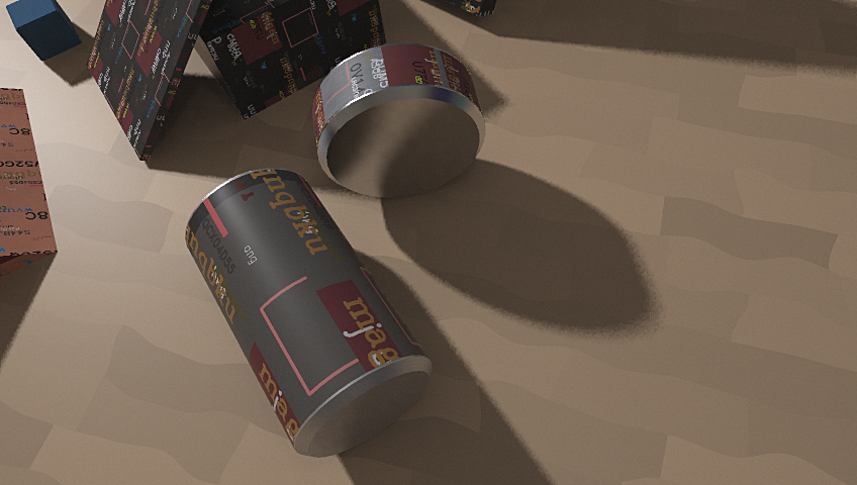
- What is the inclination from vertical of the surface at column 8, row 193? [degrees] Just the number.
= 55
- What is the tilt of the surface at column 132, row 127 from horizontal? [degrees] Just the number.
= 46
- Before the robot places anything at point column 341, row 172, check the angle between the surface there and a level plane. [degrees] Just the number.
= 90
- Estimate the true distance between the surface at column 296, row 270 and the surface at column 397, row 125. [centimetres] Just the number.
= 8.5
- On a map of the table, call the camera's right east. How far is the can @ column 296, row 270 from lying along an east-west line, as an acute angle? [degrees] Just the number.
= 57
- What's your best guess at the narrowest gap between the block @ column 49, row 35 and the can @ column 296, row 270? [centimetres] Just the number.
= 22.1
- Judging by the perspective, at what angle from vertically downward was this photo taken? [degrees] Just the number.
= 29
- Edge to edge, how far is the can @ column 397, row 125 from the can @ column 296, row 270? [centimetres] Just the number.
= 1.0
